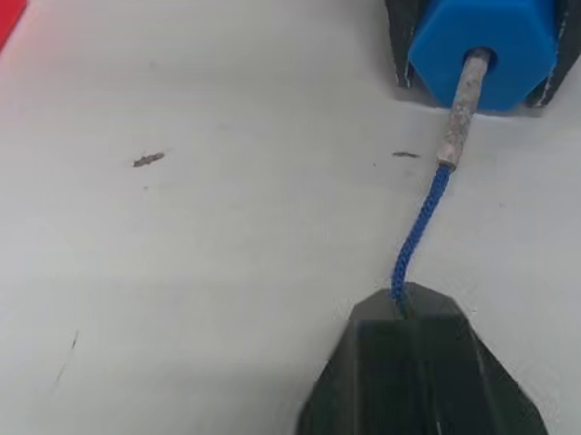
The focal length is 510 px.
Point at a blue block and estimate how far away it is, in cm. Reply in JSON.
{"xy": [491, 0], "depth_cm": 9.6}
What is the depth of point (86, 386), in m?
0.100
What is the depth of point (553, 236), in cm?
10.9
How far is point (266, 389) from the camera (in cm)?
9.7
